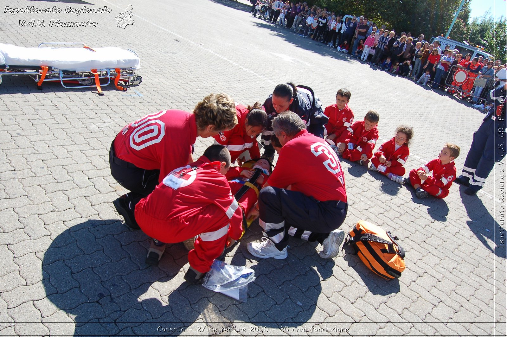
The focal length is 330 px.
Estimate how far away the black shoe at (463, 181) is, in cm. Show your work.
Opposite edges: (455, 179), (470, 184)
Actual size across the view ≈ 31.9 cm
Size in pixels = √((470 − 455)² + (184 − 179)²) = 16 px
Depth = focal length × actual size / size in pixels = 330 × 31.9 / 16 = 657.9 cm
